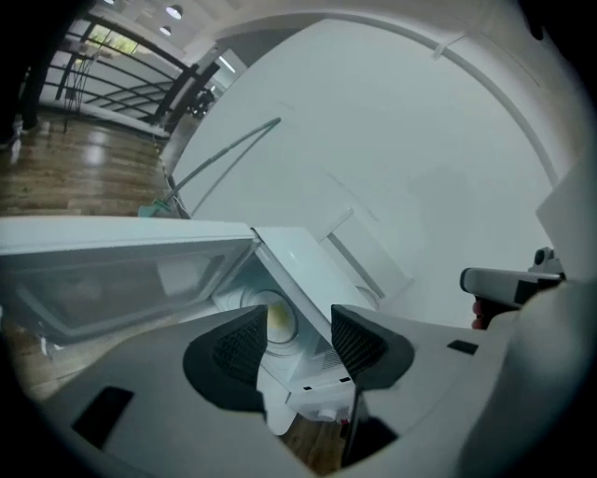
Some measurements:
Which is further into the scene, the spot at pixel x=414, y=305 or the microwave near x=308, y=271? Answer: The spot at pixel x=414, y=305
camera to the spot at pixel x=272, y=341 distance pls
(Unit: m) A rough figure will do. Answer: 0.33 meters
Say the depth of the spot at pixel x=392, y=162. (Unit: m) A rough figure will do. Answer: 0.44 meters
